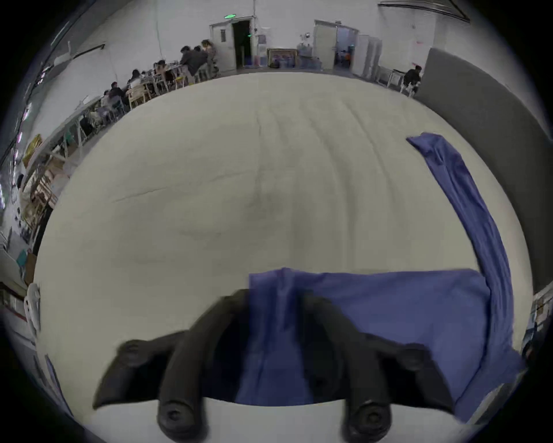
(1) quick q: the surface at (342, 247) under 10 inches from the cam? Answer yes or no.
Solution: Yes.
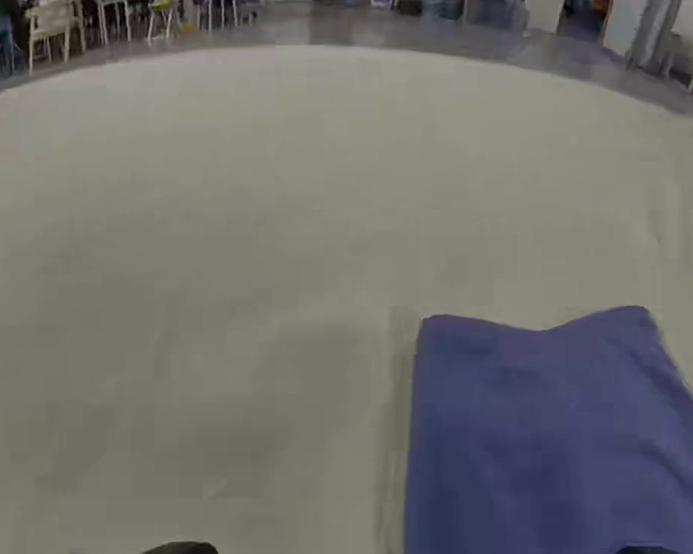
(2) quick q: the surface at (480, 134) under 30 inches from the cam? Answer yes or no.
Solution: Yes.
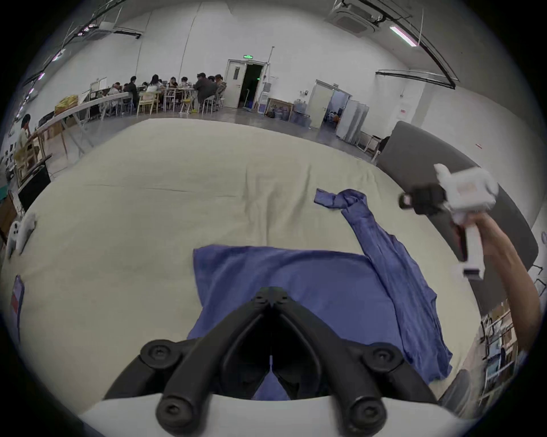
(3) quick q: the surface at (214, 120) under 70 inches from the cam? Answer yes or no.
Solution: No.
